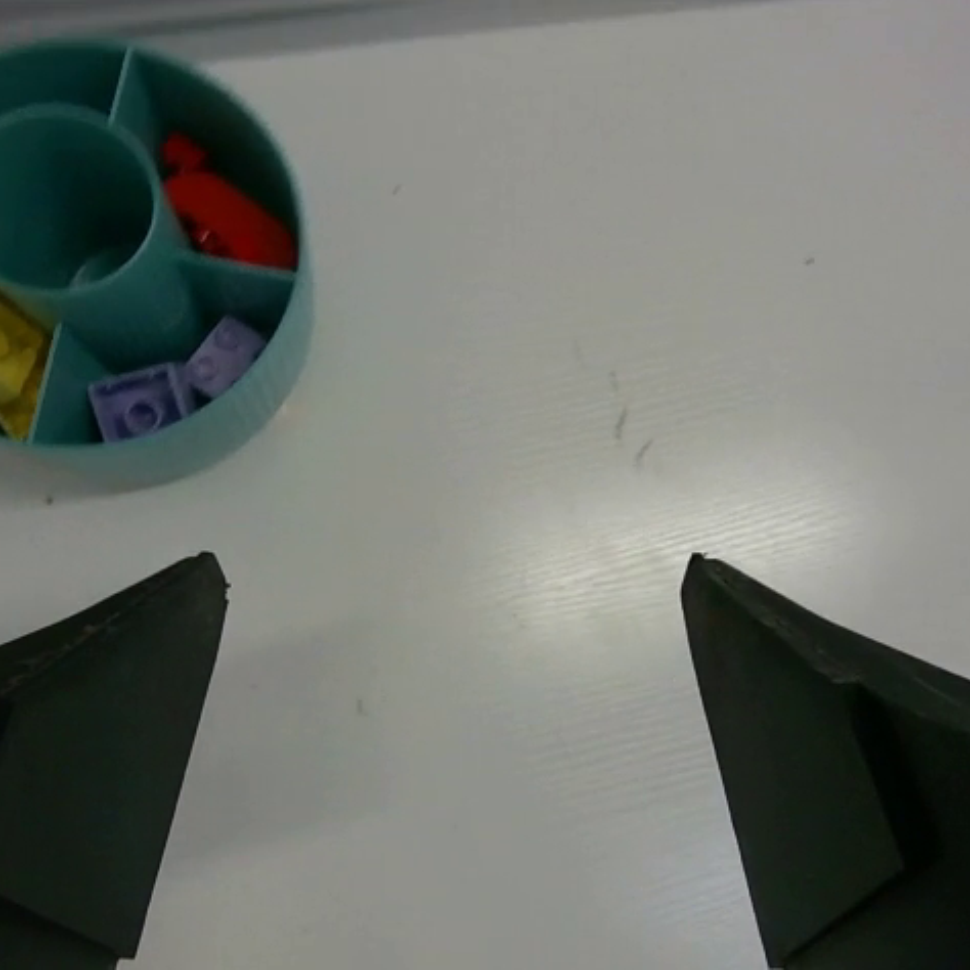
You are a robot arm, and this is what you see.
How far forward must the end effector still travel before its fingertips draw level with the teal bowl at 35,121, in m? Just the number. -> 0.168
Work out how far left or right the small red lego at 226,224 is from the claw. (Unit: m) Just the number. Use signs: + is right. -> -0.092
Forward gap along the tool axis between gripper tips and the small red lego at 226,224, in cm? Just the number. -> 19.2
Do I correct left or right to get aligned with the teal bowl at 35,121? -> left
